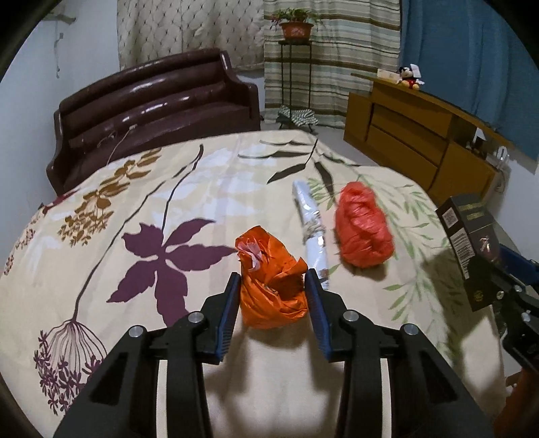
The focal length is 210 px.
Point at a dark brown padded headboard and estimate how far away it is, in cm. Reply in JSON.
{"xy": [152, 101], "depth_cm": 142.7}
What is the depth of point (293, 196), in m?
0.228
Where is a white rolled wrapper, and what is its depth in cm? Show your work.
Location: (312, 222)
Opposite edges: (303, 235), (324, 231)
Apparent size = sqrt((324 - 303)**2 + (235 - 231)**2) = 21 px
Actual size ~ 1.9 cm
Distance = focal length * actual size / apparent size = 210 * 1.9 / 21 = 19.0 cm
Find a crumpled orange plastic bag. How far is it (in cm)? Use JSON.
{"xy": [273, 290], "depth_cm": 10.2}
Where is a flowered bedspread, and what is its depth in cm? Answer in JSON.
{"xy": [141, 195], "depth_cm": 24.0}
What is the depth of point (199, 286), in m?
0.151
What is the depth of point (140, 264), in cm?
16.3
